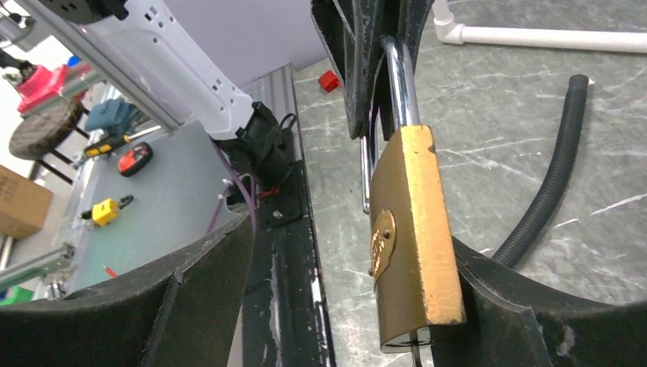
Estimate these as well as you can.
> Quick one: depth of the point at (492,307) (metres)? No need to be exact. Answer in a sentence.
The point at (492,307) has a depth from the camera of 0.07 m.
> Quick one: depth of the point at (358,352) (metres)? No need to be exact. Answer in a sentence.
The point at (358,352) has a depth from the camera of 0.44 m.
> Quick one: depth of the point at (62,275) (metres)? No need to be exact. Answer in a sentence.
The point at (62,275) has a depth from the camera of 0.76 m.
